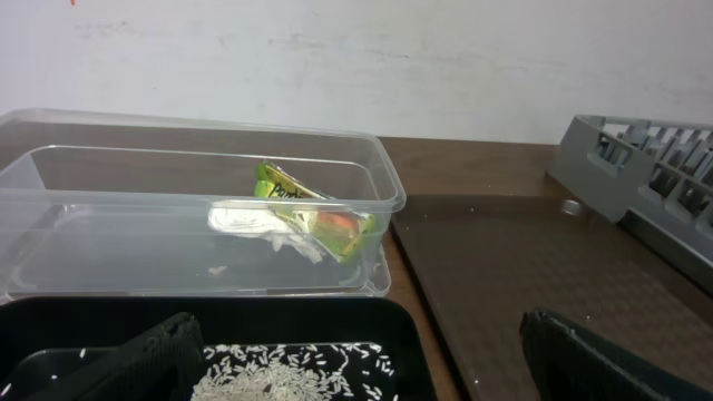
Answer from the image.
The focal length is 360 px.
whats the distance gripper tips -> the black tray at 50,326
Give it in cm. I'd put it at 24.7cm.
